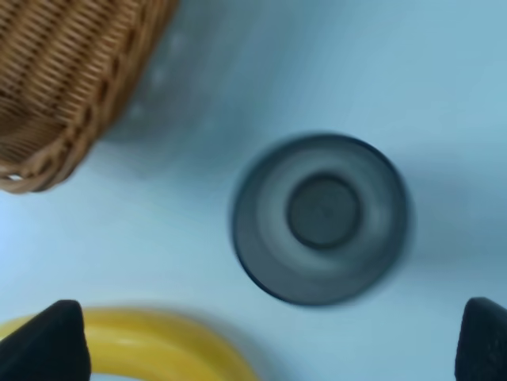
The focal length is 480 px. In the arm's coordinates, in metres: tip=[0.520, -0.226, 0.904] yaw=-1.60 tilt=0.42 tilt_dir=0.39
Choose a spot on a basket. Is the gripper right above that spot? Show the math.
Basket: at (74, 55)
Where the gripper would land: (300, 236)
Error right in the picture ≈ -0.137 m
Error up in the picture ≈ 0.109 m
Picture right, in the arm's axes = (cos(yaw), sin(yaw)) = (cos(-1.60), sin(-1.60)) = (-0.029, -1.000)
Picture up, in the arm's axes = (-sin(yaw), cos(yaw)) = (1.000, -0.029)
Move = error right * picture right + error up * picture up = -0.137 * (-0.029, -1.000) + 0.109 * (1.000, -0.029) = (0.113, 0.134) m
Target = tip + move = (0.520, -0.226) + (0.113, 0.134) = (0.633, -0.092) m
Distance to move = sqrt(0.113^2 + 0.134^2) = 0.175 m
Lined up (within 0.02 m)? 0.175 >= 0.02, so no
